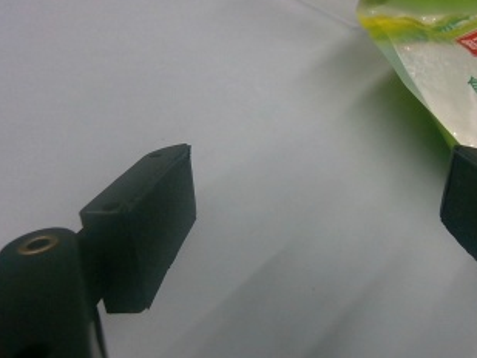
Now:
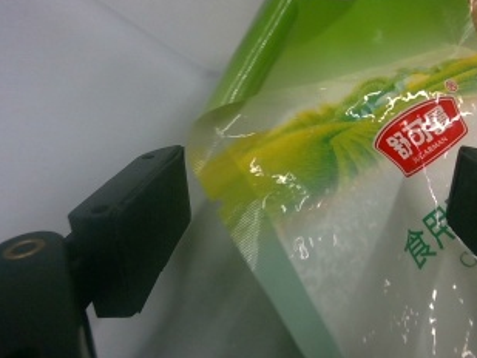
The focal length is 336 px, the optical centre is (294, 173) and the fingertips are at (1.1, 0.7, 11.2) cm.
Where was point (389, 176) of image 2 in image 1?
[462, 52]
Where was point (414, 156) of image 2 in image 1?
out of view
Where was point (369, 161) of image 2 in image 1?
[448, 43]
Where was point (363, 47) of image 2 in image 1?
[448, 1]
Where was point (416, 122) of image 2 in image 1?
out of view
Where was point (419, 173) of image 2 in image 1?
out of view
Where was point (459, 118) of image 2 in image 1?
out of view
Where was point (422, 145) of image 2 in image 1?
out of view
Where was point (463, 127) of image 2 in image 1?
out of view
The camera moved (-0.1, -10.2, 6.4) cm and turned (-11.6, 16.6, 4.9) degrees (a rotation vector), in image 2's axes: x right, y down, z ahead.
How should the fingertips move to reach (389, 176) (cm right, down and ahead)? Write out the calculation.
Match in image 1: (462, 52)
Lens distortion: small
With the camera's turn undone = (462, 52) rotated by (11.6, -16.6, -4.9) degrees = (350, -26)
Parallax in y = -26 - 176 = -202 px
Pixels from centre = -26 - 173 = -199 px
Depth = (focal length · move down - pixels from centre · move ahead) / parallax = (336 · (-10.2) - (-199) · 6.4) / (-202) = (-3427.2 - (-1273.6)) / (-202) = -2153.6 / (-202) = 10.7 cm
Right of the camera = (x - centre x) · depth / focal length = (389 - 294) · 10.7 / 336 = 3.0 cm
Down from the camera = (y - centre y) · depth / focal length = (176 - 173) · 10.7 / 336 = 0.1 cm
From the fingertips = (right, down, depth) - fingertips = (3.0, 0.1, 10.7) - (1.1, 0.7, 11.2) = (1.9, -0.6, -0.5) cm
Would closing now pinch that exact spot? yes
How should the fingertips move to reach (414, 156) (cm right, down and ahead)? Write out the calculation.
Match in image 1: out of view, so can't triangulate
Depth by eye ≈ 11.6 cm
Right of the camera = (x - centre x) · depth / focal length = (414 - 294) · 11.6 / 336 = 4.1 cm
Down from the camera = (y - centre y) · depth / focal length = (156 - 173) · 11.6 / 336 = -0.6 cm
From the fingertips = (right, down, depth) - fingertips = (4.1, -0.6, 11.6) - (1.1, 0.7, 11.2) = (3.0, -1.3, 0.4) cm
Would closing now pinch that exact spot? maybe
